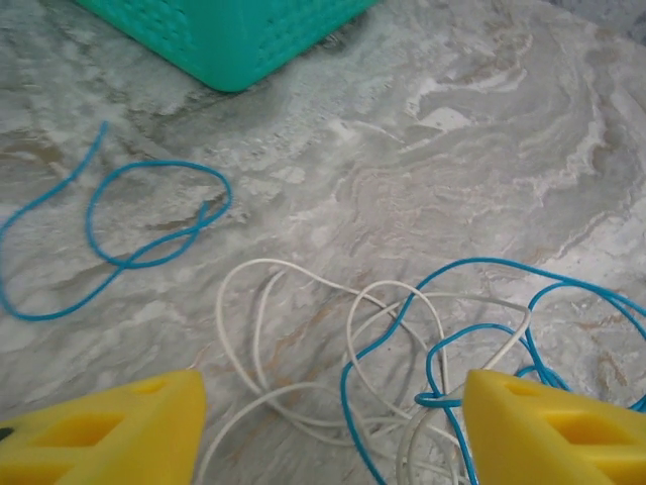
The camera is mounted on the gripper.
Q: Figure out whether the teal basket located at [227, 42] lies left or right of the hand.
A: Left
Q: how much up/down does the arm need to go, in the gripper's own frame, to face the teal basket located at [227, 42] straight on
Give it in millimeters.
A: Up: 77 mm
Q: Would the teal basket located at [227, 42] remain out ahead of the end effector after it moves 200 mm forward? True or false?
A: False
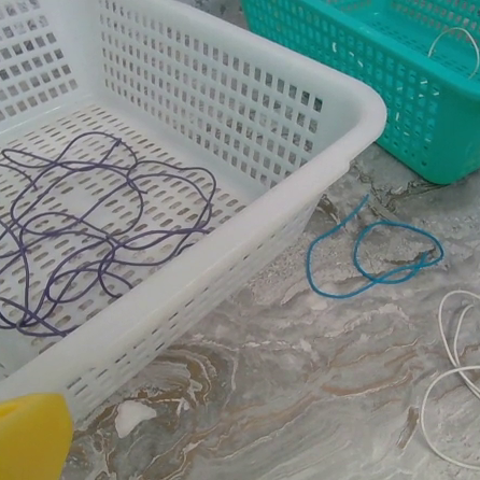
Q: Figure out whether the white basket located at [29, 74] lies left or right of the hand.
A: Left
Q: how much up/down does the arm need to go, in the gripper's own frame, to face the teal basket located at [463, 107] straight on
Give it in millimeters.
A: Up: 44 mm
Q: Would the white basket located at [29, 74] remain out ahead of the end effector after it moves 100 mm forward? True or false?
A: True
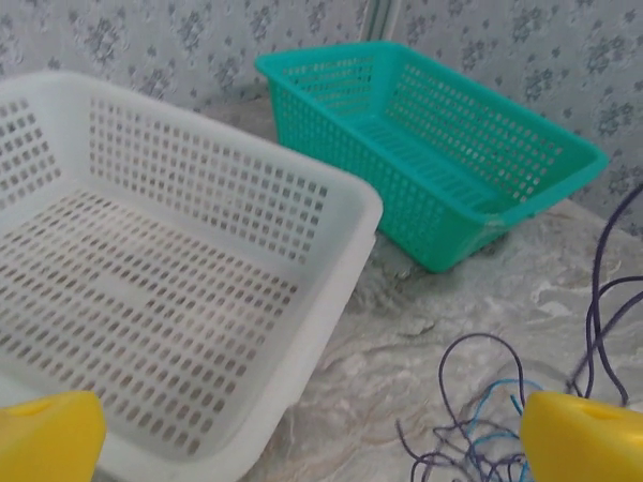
Q: Figure out whether the white basket located at [158, 259] lies left or right of the hand.
A: Left
Q: Would the white basket located at [158, 259] remain out ahead of the end effector after it moves 200 mm forward? True or false?
A: True
